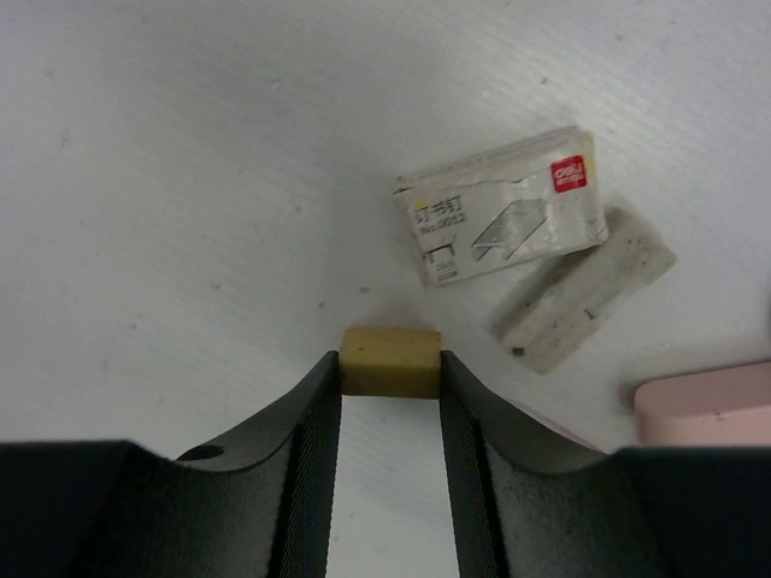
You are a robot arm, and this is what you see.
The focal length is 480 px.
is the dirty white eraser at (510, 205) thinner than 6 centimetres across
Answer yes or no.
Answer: yes
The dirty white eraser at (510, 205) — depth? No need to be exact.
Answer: It's 13 centimetres away.
